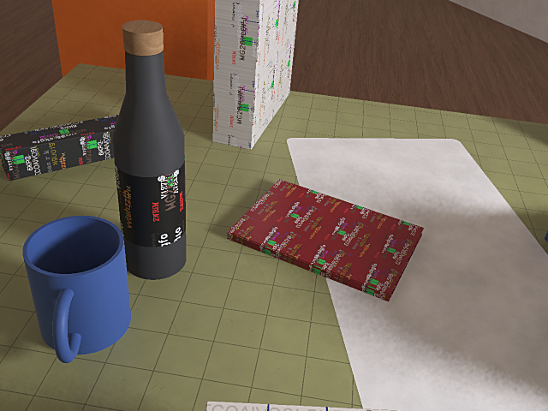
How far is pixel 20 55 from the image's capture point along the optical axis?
265.2 centimetres

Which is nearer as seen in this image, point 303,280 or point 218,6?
point 303,280

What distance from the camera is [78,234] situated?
0.487 m

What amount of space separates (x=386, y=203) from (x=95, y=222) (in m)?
0.346

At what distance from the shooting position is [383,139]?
812mm

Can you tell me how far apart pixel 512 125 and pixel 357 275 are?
0.467 metres

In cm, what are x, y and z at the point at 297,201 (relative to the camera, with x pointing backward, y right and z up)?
(-65.3, 2.7, 0.4)

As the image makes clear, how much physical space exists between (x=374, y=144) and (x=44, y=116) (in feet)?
1.490

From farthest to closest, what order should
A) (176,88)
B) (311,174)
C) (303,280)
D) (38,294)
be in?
(176,88), (311,174), (303,280), (38,294)

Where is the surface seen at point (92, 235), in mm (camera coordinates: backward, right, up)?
(-489, -154, -26)

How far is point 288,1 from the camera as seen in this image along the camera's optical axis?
0.776 meters

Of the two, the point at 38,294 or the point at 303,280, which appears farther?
the point at 303,280

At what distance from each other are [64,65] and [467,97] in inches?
68.85

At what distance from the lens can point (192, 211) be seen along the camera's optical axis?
2.095ft

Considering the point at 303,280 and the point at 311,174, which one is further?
the point at 311,174

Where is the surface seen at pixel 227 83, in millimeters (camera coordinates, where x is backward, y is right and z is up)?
(-716, -58, 151)

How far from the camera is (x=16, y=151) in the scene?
646 mm

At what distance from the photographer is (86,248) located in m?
0.497

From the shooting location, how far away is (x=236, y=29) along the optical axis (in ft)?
2.212

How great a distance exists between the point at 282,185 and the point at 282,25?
235 millimetres

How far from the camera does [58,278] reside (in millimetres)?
421

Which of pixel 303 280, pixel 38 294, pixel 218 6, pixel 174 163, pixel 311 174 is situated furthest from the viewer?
pixel 311 174

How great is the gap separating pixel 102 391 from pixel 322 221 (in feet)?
0.947
